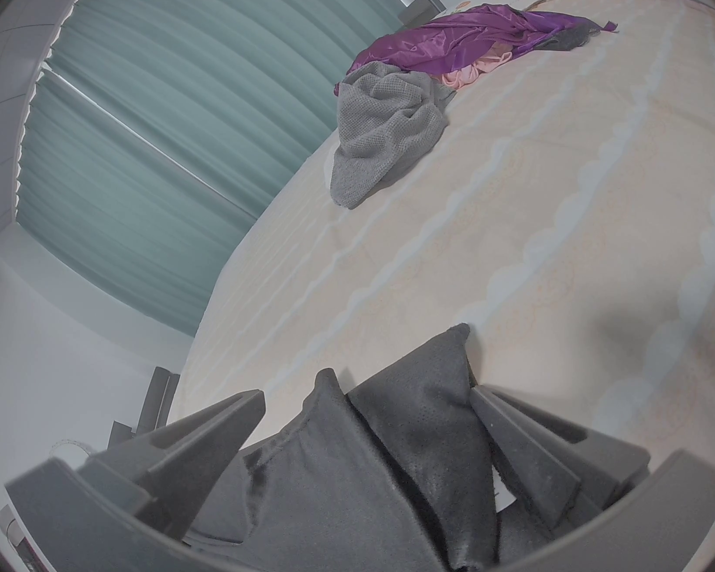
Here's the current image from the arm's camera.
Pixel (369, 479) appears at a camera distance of 94 millimetres.
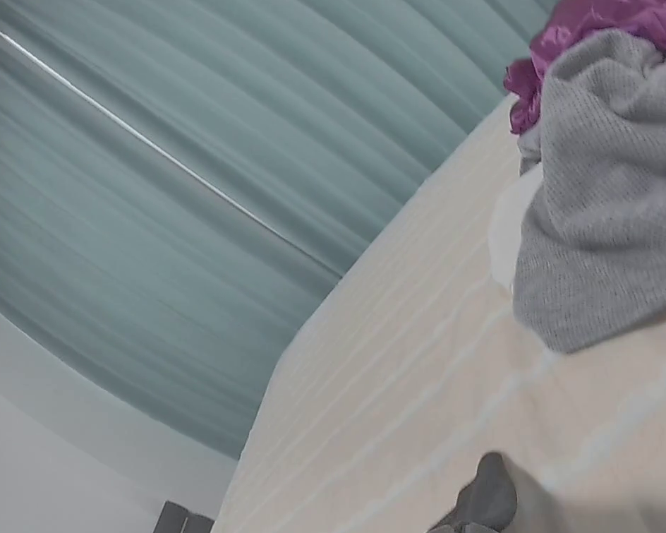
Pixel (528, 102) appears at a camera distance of 308 millimetres.
